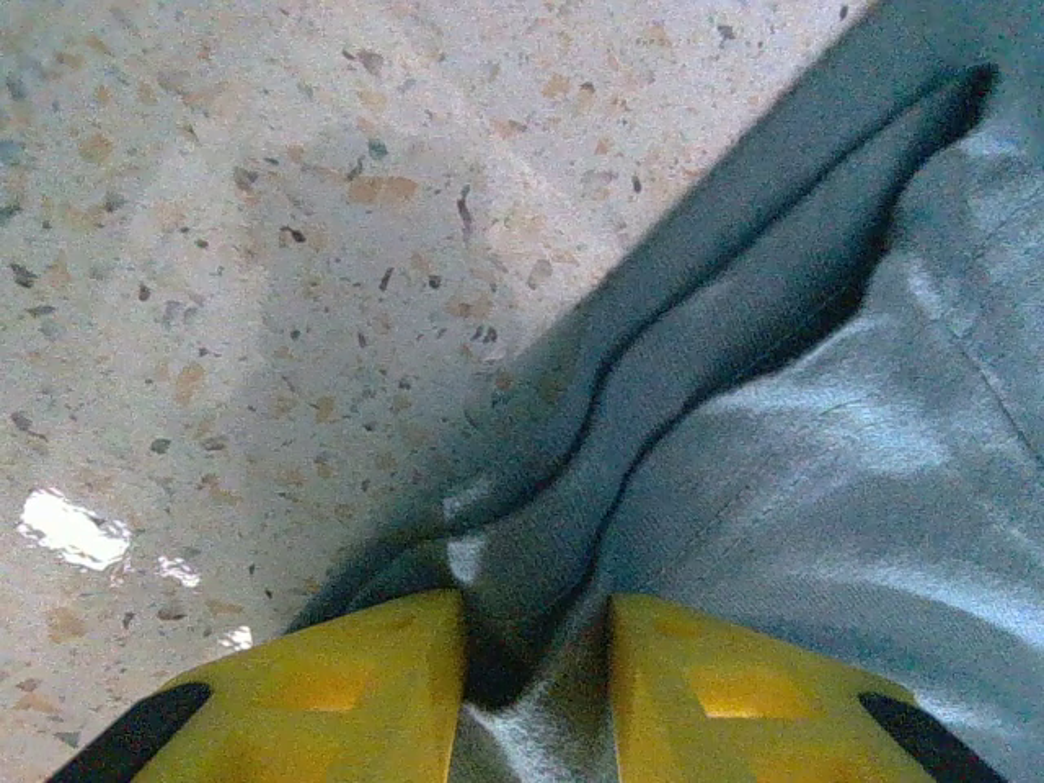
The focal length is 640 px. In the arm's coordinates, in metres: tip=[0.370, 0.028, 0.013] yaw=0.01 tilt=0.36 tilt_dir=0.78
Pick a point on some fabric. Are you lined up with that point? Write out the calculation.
Fabric: pixel (788, 447)
Where the gripper would land: (530, 623)
Offset right in the picture ≈ 0.041 m
Offset up in the picture ≈ 0.024 m
Picture right, in the arm's axes = (cos(yaw), sin(yaw)) = (cos(0.01), sin(0.01)) = (1.000, 0.010)
Picture up, in the arm's axes = (-sin(yaw), cos(yaw)) = (-0.010, 1.000)
Move = offset right × picture right + offset up × picture up = 0.041 × (1.000, 0.010) + 0.024 × (-0.010, 1.000) = (0.041, 0.024) m
Target = tip + move = (0.370, 0.028) + (0.041, 0.024) = (0.411, 0.052) m
Distance to move = √(0.041² + 0.024²) = 0.048 m
Lined up (within 0.02 m)? 0.048 ≥ 0.02, so no
